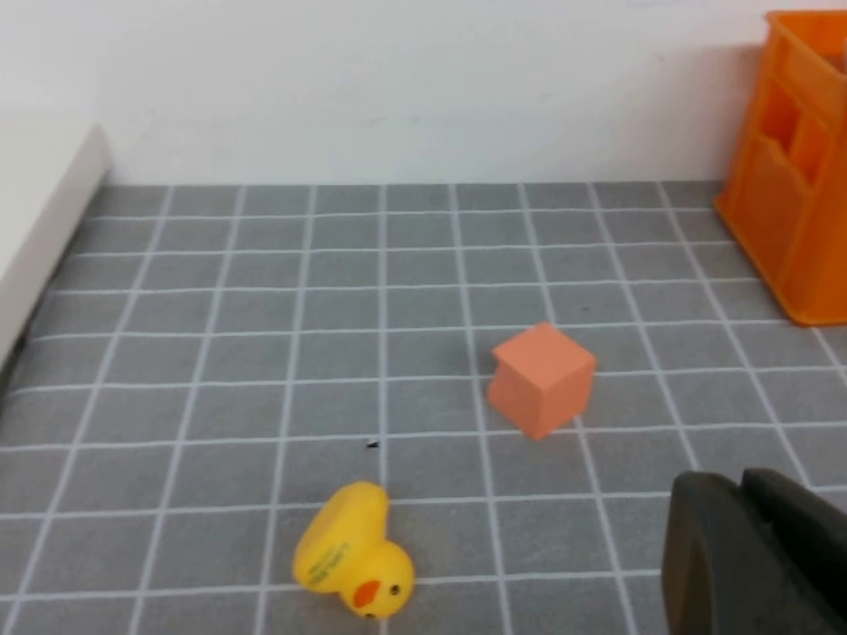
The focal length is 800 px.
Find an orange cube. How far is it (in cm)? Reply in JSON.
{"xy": [540, 379], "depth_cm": 38.6}
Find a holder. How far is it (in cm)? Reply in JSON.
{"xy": [802, 172], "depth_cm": 45.8}
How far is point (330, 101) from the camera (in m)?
0.555
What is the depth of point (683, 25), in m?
0.524
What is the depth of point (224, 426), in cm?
41.2
